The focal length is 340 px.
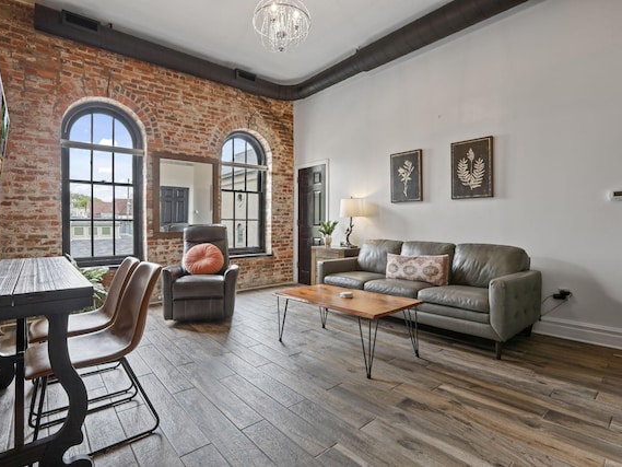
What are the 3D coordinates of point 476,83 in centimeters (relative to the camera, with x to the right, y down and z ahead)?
(190, -172, 399)

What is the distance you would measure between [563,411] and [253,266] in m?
4.53

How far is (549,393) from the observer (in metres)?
2.28

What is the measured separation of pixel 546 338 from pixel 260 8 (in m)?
4.26

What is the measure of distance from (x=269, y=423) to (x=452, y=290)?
6.86 ft

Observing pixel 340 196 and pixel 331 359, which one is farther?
pixel 340 196

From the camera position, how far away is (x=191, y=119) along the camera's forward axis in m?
5.14

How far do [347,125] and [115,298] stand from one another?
426cm

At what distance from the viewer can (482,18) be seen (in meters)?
3.57

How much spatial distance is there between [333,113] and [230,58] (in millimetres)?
1803

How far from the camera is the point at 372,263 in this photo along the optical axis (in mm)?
4502

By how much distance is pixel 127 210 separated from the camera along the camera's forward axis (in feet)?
15.6

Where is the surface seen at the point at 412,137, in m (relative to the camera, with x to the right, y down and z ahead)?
(1.35, -1.28, 4.60)

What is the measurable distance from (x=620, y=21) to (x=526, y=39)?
739 mm

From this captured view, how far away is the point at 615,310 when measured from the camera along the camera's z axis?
312 centimetres

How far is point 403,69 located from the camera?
4691mm

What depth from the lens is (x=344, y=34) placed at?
442 centimetres

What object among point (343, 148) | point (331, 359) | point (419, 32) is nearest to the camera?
point (331, 359)

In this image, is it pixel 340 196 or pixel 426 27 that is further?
pixel 340 196

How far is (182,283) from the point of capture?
12.4 feet

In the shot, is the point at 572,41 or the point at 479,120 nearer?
the point at 572,41

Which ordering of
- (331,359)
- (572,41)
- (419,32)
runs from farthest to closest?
(419,32)
(572,41)
(331,359)

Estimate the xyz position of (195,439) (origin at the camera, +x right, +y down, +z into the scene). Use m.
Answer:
(-0.60, 1.07, 1.78)
